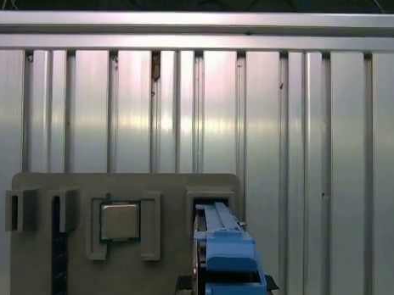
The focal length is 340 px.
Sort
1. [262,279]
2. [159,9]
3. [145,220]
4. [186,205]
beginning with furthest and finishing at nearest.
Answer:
1. [159,9]
2. [145,220]
3. [186,205]
4. [262,279]

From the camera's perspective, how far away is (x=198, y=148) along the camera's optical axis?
12.32 inches

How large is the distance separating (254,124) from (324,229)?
118 millimetres

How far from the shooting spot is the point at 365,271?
1.002 ft

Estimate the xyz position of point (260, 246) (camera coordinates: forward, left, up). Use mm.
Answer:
(305, -58, -91)

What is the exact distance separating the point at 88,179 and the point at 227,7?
3.397 ft

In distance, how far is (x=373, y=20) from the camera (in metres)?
0.318

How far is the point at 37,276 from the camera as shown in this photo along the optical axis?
298 millimetres

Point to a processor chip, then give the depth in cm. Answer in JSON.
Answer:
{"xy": [119, 222], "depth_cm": 29.1}

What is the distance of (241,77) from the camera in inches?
12.58

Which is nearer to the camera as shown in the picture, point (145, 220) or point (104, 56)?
point (145, 220)

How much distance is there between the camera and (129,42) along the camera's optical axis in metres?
0.319

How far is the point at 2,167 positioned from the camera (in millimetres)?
314

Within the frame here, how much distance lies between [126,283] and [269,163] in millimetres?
170

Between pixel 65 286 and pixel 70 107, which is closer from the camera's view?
pixel 65 286

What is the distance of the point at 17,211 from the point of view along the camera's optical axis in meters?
0.285

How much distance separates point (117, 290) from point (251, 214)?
139 millimetres

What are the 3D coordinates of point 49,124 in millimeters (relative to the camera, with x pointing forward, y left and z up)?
(317, 138, 21)
